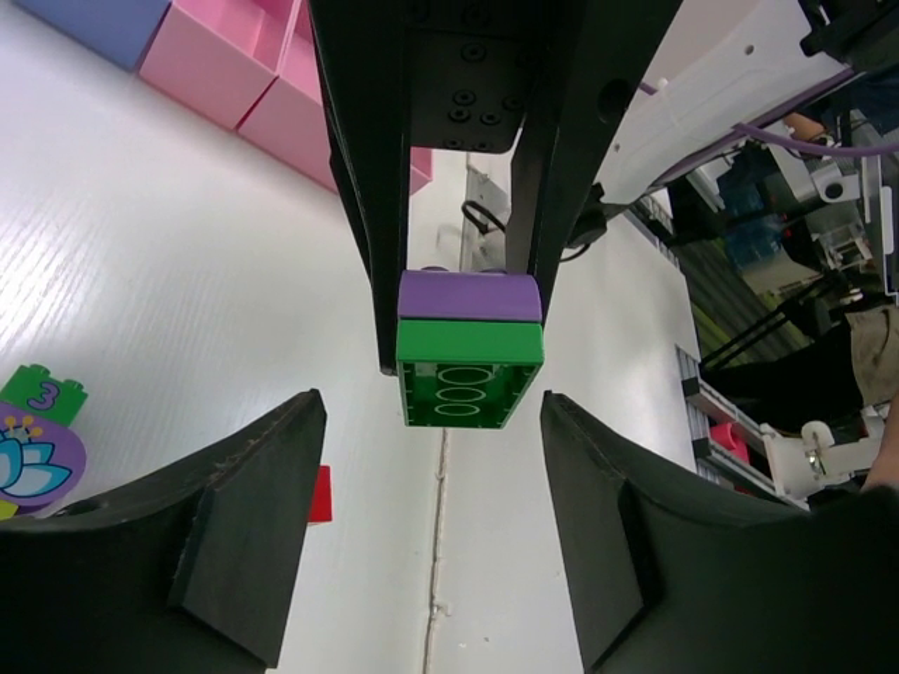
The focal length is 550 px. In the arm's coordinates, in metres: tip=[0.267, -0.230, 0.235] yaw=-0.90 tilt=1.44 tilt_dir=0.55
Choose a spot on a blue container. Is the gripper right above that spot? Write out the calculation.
Blue container: at (117, 28)
Going straight down, the gripper lands at: (429, 405)
Gap right in the image: about -0.112 m
Gap up in the image: about 0.298 m
Image right, in the arm's axes = (cos(yaw), sin(yaw)) = (cos(-0.90), sin(-0.90)) = (0.622, -0.783)
Image up, in the arm's axes = (-sin(yaw), cos(yaw)) = (0.783, 0.622)
Move = gap right * image right + gap up * image up = -0.112 * (0.622, -0.783) + 0.298 * (0.783, 0.622) = (0.164, 0.273) m
Goal = tip + move = (0.267, -0.230) + (0.164, 0.273) = (0.431, 0.043) m
Length of the move = sqrt(0.164^2 + 0.273^2) = 0.318 m
Lined up (within 0.02 m)? 0.318 >= 0.02, so no
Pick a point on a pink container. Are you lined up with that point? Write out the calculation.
Pink container: at (217, 52)
Going straight down, the gripper lands at: (429, 405)
Gap right in the image: about -0.057 m
Gap up in the image: about 0.297 m
Image right, in the arm's axes = (cos(yaw), sin(yaw)) = (cos(-0.90), sin(-0.90)) = (0.622, -0.783)
Image up, in the arm's axes = (-sin(yaw), cos(yaw)) = (0.783, 0.622)
Move = gap right * image right + gap up * image up = -0.057 * (0.622, -0.783) + 0.297 * (0.783, 0.622) = (0.197, 0.229) m
Goal = tip + move = (0.267, -0.230) + (0.197, 0.229) = (0.464, -0.001) m
Length of the move = sqrt(0.197^2 + 0.229^2) = 0.302 m
Lined up (within 0.02 m)? 0.302 >= 0.02, so no
